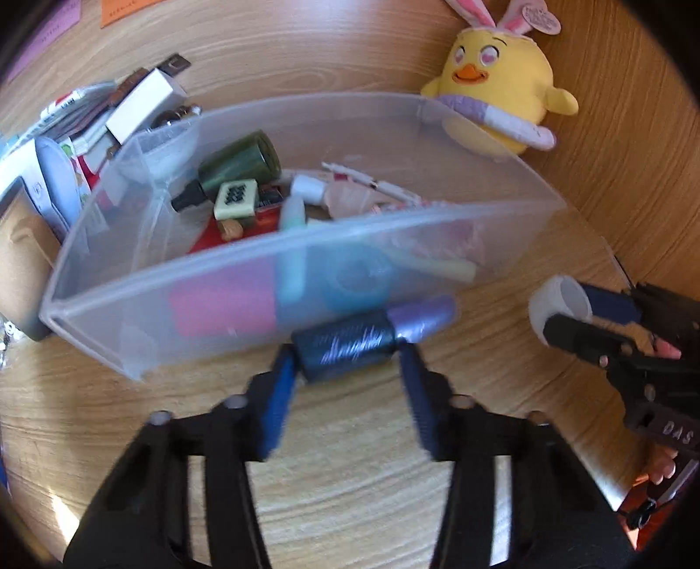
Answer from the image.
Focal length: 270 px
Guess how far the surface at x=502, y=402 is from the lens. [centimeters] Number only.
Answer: 12.1
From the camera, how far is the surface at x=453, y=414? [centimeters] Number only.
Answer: 7.1
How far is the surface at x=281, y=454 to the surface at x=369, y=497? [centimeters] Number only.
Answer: 4.6
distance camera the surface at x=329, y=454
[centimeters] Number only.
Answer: 10.5
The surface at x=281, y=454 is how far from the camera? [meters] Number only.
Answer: 0.104
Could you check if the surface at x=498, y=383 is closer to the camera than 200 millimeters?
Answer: Yes
